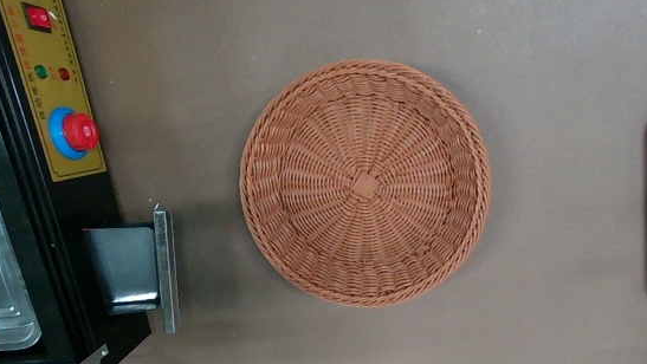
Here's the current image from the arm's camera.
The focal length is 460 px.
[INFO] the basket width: 29.0 cm
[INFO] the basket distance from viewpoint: 56.7 cm
